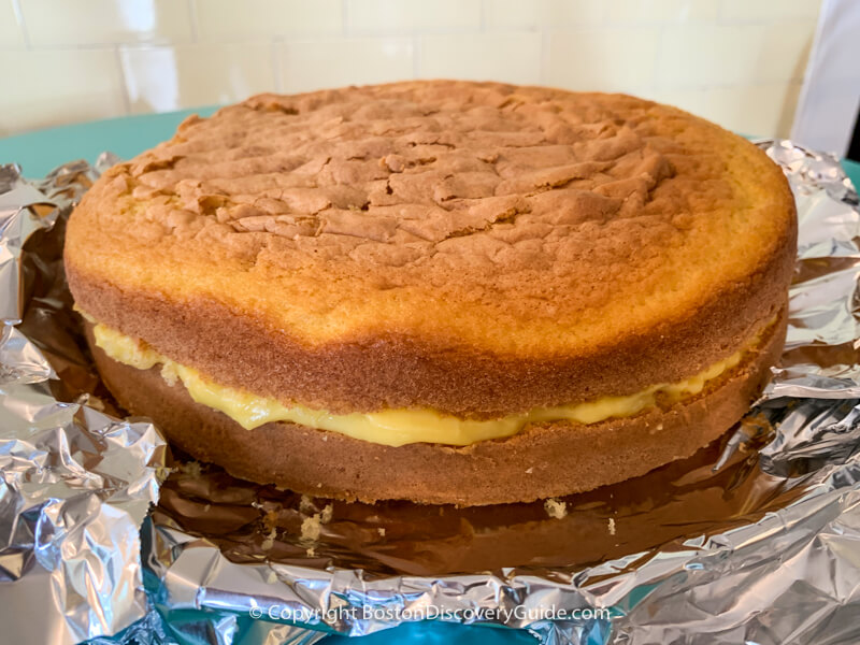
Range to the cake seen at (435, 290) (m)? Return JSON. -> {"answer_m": 0.338}
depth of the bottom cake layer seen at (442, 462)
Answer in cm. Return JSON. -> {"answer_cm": 34.7}
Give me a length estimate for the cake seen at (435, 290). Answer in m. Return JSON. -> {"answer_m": 0.223}
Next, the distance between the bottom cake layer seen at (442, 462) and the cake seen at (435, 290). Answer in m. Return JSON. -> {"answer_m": 0.053}
